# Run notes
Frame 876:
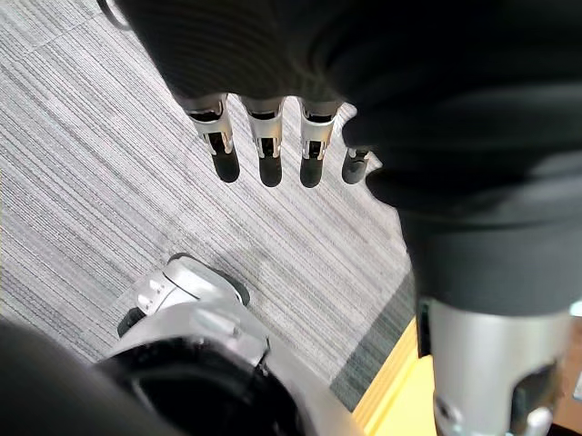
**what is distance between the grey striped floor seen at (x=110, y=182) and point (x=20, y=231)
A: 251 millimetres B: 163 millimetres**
B

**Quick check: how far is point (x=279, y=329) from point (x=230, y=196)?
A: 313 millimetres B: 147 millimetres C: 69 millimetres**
A

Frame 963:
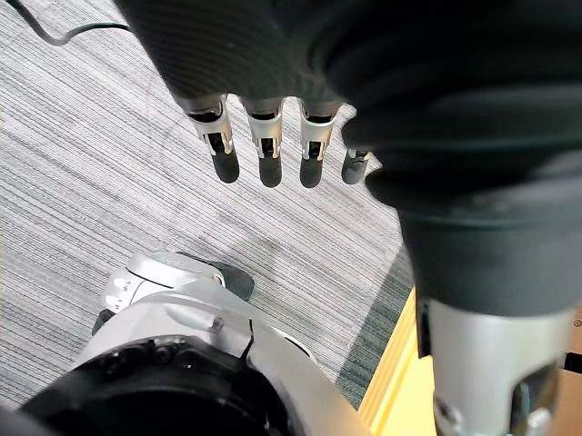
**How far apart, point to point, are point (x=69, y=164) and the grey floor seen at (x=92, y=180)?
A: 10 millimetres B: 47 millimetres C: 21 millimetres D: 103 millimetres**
B

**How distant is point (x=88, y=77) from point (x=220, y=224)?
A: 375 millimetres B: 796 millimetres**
A

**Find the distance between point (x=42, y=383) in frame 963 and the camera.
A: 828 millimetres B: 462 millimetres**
B

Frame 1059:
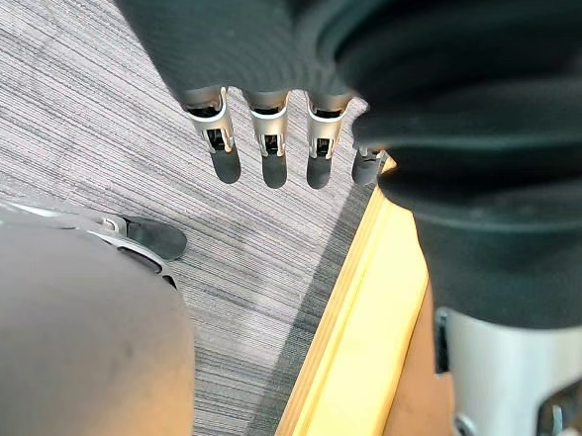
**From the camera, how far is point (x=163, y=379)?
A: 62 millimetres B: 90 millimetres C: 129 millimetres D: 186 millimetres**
C

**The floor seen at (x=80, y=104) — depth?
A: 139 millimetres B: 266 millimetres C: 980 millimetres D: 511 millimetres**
D

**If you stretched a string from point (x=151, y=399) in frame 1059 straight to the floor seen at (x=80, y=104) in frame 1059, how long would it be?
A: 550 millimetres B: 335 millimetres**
A

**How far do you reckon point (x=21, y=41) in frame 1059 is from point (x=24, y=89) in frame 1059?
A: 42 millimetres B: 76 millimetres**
B

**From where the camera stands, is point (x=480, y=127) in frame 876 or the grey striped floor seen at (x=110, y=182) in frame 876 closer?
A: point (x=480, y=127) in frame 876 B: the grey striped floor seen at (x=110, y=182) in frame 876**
A

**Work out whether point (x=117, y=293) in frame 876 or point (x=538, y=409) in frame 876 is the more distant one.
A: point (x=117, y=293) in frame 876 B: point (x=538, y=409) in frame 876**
A

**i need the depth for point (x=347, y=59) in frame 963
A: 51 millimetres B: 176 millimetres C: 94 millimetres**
A

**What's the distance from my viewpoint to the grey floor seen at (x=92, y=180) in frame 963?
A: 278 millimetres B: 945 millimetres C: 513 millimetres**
C

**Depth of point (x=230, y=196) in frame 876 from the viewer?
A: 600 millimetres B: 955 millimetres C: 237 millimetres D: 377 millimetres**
A

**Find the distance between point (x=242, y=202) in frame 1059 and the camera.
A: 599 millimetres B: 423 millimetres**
A

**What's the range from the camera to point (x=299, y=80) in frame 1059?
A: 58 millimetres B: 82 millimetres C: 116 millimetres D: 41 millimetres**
B

